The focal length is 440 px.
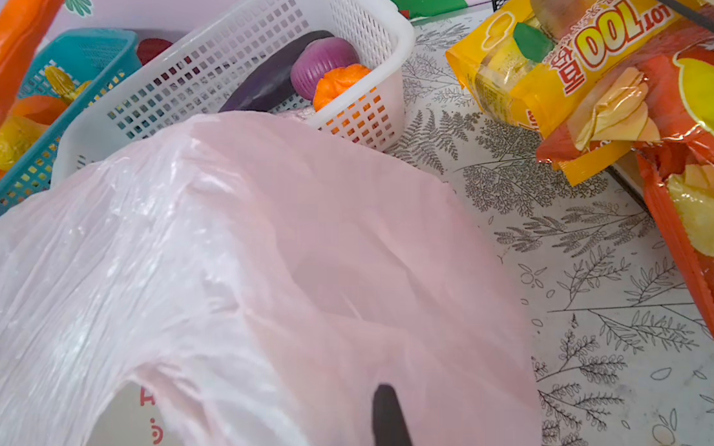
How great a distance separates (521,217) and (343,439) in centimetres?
28.0

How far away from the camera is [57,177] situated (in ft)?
1.434

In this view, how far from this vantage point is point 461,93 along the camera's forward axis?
1.366ft

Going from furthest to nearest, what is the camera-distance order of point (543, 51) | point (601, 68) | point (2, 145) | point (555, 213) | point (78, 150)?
point (2, 145)
point (78, 150)
point (555, 213)
point (543, 51)
point (601, 68)

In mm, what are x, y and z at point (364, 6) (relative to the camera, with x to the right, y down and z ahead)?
(7, -187, 379)

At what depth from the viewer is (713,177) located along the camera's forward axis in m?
0.187

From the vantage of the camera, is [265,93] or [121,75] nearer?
[265,93]

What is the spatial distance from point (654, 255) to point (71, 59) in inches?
32.45

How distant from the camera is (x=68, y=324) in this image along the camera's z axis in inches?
6.99

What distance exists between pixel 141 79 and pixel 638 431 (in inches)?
21.07

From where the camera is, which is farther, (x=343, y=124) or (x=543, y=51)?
(x=343, y=124)

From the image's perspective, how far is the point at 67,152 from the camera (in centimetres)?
46.5

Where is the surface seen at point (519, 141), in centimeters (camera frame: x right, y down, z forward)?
(13.9, -6.7, 36.2)

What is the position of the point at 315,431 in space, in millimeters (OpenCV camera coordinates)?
(-8, 36, 87)

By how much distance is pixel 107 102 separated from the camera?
0.491m

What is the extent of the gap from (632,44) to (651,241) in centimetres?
12.1

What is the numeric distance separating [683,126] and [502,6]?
0.202 metres

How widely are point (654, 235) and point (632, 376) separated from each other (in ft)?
0.291

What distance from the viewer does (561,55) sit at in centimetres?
26.3

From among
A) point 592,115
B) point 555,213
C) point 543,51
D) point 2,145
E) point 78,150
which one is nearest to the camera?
point 592,115

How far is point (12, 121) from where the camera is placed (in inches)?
21.37

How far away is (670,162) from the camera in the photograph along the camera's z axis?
21.2 cm

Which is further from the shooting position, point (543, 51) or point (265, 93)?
point (265, 93)
